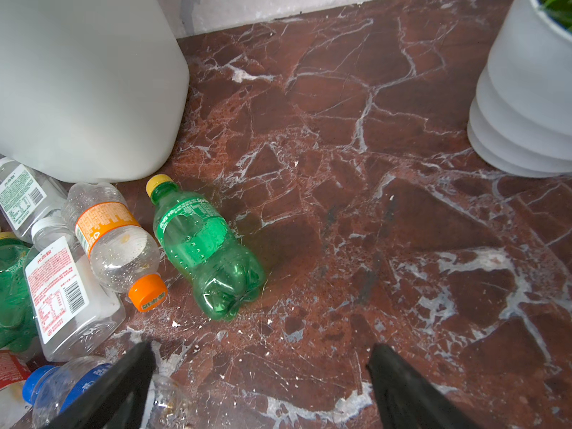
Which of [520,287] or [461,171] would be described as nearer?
[520,287]

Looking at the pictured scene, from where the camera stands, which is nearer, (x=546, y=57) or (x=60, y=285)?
(x=546, y=57)

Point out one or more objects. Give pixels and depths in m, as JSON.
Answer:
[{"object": "white ribbed flower pot", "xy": [541, 111], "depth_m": 0.173}, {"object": "yellow cap", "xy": [158, 186], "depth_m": 0.239}]

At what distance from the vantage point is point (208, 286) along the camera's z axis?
181 mm

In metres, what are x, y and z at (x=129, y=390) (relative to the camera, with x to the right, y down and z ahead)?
(-0.050, 0.053, 0.071)

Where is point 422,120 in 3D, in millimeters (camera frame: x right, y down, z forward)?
(139, -91, 270)

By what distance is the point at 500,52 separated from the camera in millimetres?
185

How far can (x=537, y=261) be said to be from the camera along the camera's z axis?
212mm

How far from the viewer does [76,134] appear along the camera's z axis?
0.654 ft

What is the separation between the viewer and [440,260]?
0.725 ft

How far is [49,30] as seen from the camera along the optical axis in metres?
0.151

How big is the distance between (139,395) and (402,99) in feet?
1.061

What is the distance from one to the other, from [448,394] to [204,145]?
327 millimetres

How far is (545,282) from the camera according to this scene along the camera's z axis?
0.207 m

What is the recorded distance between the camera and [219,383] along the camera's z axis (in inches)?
8.23

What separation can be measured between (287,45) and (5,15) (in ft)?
0.969

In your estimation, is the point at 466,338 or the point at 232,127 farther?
the point at 232,127

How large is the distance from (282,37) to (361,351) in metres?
0.380
